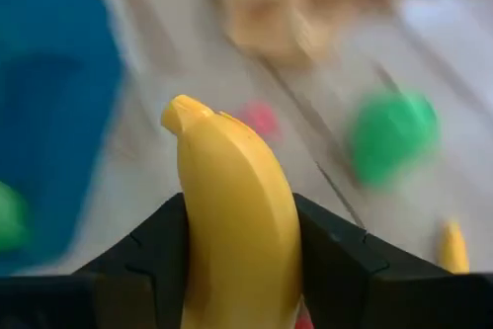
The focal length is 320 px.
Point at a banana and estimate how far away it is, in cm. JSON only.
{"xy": [243, 291], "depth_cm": 8.4}
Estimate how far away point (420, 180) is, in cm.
21.6
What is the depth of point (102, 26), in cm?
22.3
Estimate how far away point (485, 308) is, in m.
0.038
